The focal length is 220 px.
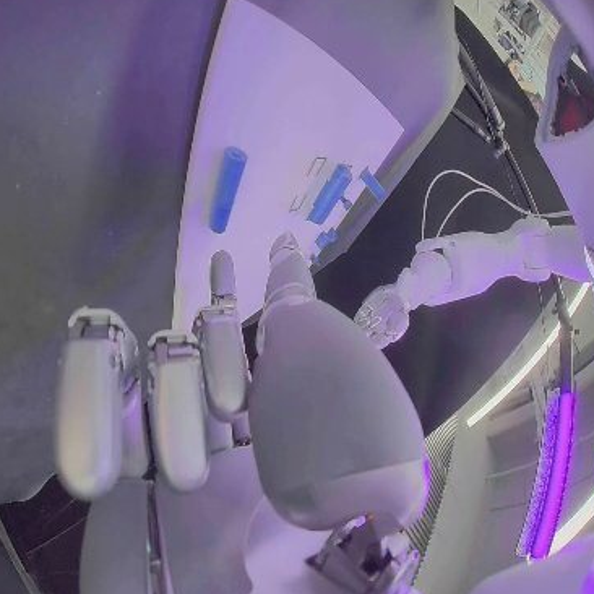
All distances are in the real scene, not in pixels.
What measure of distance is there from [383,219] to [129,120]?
854 millimetres

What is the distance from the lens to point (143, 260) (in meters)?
0.126

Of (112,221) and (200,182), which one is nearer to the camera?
(112,221)

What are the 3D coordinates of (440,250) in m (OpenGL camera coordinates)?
(0.307, 0.081, -0.413)

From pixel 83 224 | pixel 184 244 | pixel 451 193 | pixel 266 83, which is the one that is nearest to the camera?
pixel 83 224

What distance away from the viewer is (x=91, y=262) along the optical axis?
89 mm

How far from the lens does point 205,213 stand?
0.143 m

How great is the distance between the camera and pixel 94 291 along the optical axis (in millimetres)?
102

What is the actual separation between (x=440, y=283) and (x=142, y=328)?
503 mm

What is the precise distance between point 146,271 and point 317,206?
18.1 centimetres

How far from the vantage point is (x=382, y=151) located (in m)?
0.329

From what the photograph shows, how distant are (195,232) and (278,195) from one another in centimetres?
8.7

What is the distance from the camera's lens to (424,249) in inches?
16.81

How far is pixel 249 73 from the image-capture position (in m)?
0.090

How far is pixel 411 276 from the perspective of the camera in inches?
16.61

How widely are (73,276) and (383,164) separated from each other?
49.2cm

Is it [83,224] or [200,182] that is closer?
[83,224]

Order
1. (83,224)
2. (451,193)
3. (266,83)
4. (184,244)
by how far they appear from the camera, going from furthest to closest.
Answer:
1. (451,193)
2. (184,244)
3. (266,83)
4. (83,224)

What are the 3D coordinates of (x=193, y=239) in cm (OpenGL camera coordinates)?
(-7.8, 3.6, -15.3)

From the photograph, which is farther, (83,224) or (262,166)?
(262,166)

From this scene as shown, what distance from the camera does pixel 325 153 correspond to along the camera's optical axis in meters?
0.206

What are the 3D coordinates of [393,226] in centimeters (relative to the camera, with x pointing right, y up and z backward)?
(36.9, 21.5, -78.4)

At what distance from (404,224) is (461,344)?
23.92 inches
